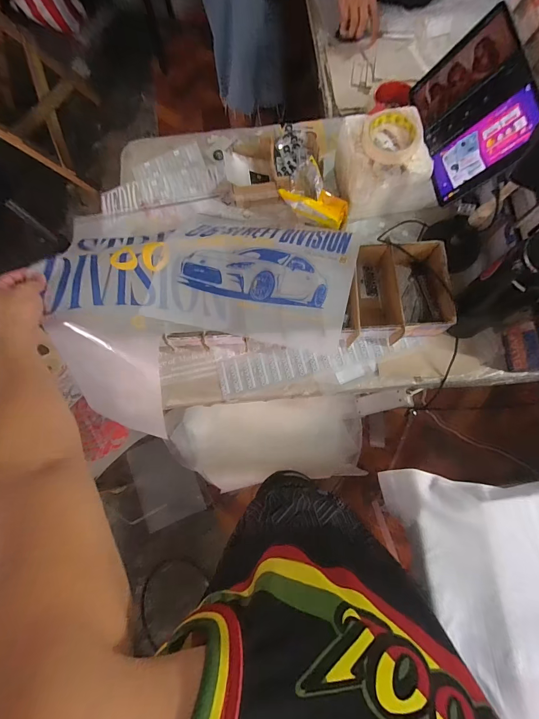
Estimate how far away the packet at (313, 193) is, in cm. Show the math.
Endpoints: (294, 173), (343, 225)
True span ≈ 13.5 cm
Span in the image = √((343 − 294)² + (225 − 173)²) = 71 px
Focal length ≈ 330 px
Distance = focal length × true span / span in the image = 330 × 13.5 / 71 = 62.7 cm
